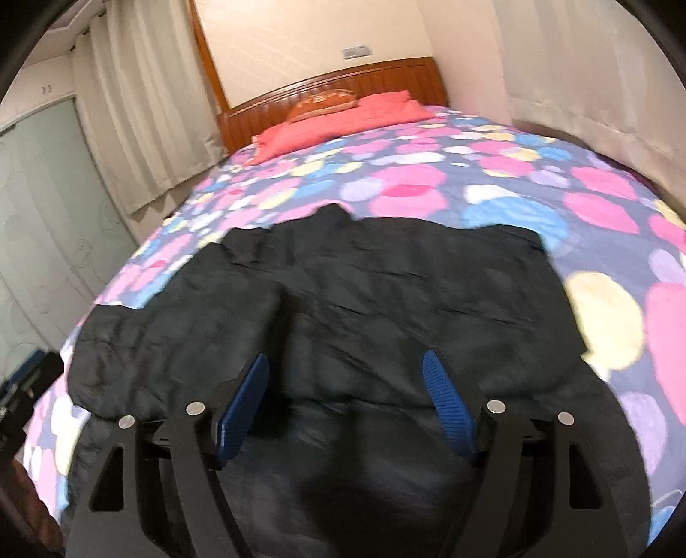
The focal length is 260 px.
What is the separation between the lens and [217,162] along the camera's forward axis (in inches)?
59.77

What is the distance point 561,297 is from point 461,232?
112 mm

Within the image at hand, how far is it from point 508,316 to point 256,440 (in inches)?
7.63

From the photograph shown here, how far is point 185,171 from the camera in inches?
60.04

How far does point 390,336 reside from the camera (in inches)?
7.37

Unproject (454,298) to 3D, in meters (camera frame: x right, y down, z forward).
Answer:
(0.084, 0.008, 0.194)

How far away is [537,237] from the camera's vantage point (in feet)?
0.629

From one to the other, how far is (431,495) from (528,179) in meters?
0.467

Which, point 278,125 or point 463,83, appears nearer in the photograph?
point 463,83

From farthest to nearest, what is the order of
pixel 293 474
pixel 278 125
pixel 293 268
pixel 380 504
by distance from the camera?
pixel 278 125
pixel 293 268
pixel 293 474
pixel 380 504

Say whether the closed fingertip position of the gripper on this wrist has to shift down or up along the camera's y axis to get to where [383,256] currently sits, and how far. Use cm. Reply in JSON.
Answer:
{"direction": "up", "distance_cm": 6.9}

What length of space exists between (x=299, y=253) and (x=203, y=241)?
0.340m

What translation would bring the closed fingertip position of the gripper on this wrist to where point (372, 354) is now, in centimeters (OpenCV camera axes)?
(1.7, 1.0, 5.1)

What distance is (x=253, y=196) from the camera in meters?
0.649

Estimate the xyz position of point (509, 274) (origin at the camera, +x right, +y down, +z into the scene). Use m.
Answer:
(0.132, -0.012, 0.183)

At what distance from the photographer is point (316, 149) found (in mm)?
956

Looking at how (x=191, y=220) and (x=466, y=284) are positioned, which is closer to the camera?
(x=466, y=284)

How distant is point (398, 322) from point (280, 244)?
20.0 cm

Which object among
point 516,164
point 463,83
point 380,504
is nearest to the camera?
point 380,504

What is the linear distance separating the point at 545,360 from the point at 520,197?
28.6 cm

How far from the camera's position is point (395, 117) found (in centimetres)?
98.1

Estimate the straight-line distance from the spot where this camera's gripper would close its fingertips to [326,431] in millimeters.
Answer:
56

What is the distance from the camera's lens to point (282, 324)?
0.676ft

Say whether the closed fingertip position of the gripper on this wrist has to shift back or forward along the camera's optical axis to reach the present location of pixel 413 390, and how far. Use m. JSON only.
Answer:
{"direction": "forward", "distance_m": 0.021}

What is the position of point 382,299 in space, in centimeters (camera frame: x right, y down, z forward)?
(2.9, 0.9, 21.7)

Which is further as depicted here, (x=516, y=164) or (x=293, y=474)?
(x=516, y=164)

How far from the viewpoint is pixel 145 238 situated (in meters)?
1.912
